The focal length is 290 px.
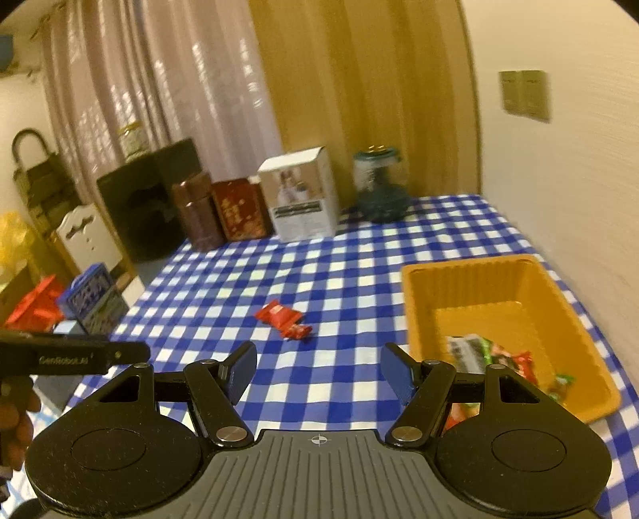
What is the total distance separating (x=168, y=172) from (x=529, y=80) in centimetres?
101.3

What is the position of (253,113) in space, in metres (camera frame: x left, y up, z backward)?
(0.337, 0.870, -1.408)

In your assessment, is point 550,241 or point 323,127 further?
point 323,127

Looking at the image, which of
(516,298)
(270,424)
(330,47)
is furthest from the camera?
(330,47)

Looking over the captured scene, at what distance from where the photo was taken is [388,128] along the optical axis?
650 millimetres

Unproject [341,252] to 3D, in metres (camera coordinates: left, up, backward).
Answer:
(-0.050, 0.048, -0.604)

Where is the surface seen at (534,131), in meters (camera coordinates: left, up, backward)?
(-0.390, 0.260, -0.383)

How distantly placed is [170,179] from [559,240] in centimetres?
105.6

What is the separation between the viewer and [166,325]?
0.515 meters

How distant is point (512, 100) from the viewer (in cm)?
41.7

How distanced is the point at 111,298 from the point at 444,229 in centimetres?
108.7

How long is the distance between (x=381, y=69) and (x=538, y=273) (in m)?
0.556

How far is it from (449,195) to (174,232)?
2.933 feet

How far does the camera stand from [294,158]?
2.002 feet

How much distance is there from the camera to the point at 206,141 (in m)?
1.499

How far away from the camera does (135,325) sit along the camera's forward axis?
527 millimetres

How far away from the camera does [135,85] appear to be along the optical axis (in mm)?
1250

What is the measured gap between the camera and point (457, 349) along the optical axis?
31.5cm

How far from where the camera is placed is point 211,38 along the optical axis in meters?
1.146

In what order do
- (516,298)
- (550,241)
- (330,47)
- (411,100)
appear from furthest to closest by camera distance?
(411,100) > (330,47) > (550,241) > (516,298)

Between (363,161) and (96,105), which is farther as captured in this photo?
(96,105)

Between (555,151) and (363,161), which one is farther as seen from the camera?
(363,161)

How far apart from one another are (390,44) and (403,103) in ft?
0.509
